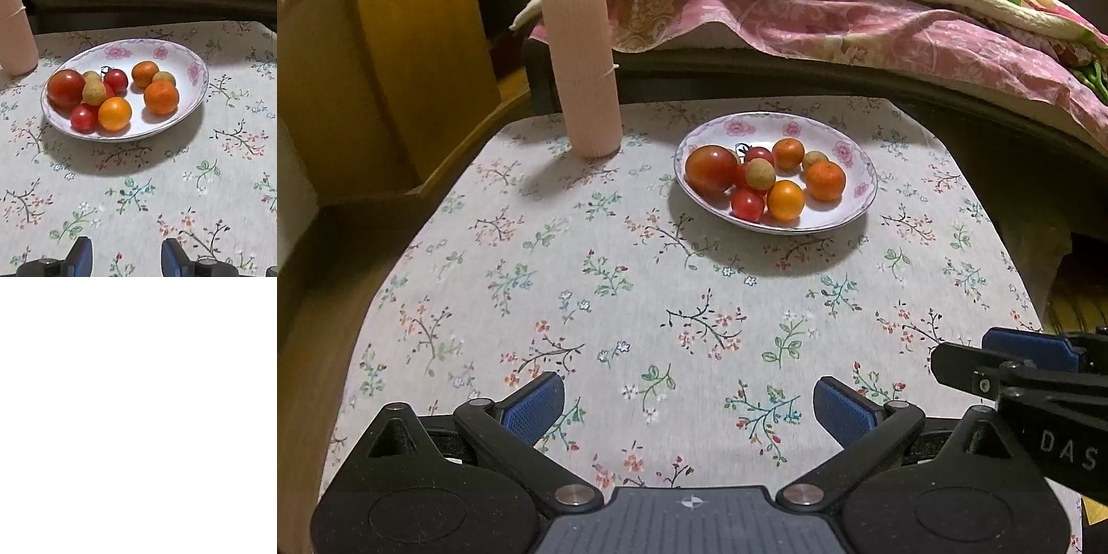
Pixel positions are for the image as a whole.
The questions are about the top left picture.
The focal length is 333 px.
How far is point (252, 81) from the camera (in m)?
0.369
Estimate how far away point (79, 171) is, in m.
0.321
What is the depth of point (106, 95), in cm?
32.8
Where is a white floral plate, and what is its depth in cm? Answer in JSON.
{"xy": [189, 60], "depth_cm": 36.5}
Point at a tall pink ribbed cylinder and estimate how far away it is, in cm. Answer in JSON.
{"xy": [1, 11], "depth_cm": 37.2}
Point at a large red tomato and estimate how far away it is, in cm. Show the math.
Location: (66, 88)
Opposite edges: (60, 109), (68, 69)
Size in pixels = sqrt((68 - 60)^2 + (109 - 69)^2) = 41 px
True size ≈ 4.4 cm
Depth = focal length * true size / size in pixels = 333 * 4.4 / 41 = 35.7 cm
